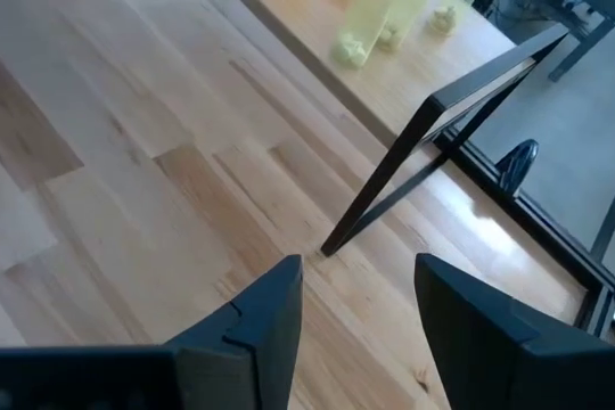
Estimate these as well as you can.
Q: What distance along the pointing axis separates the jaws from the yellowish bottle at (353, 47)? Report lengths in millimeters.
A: 141mm
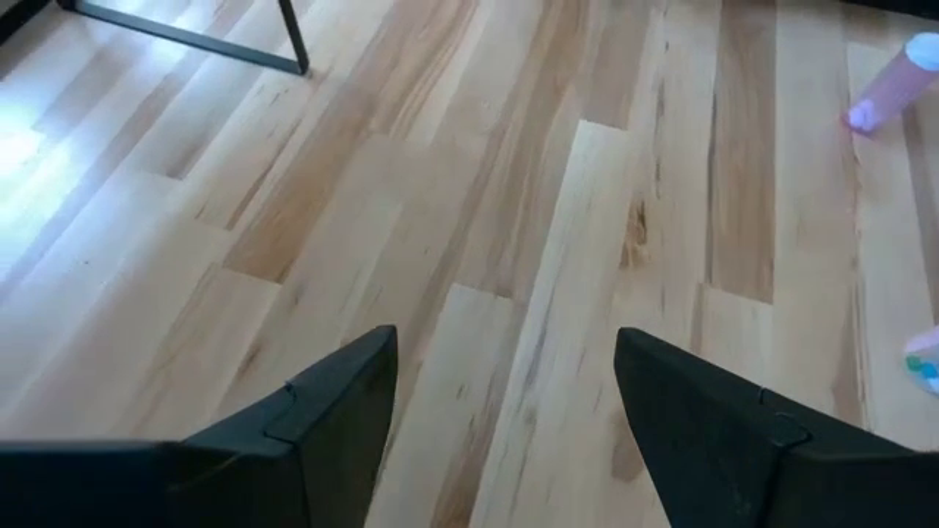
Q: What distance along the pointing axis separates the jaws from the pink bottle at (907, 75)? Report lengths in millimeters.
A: 221mm
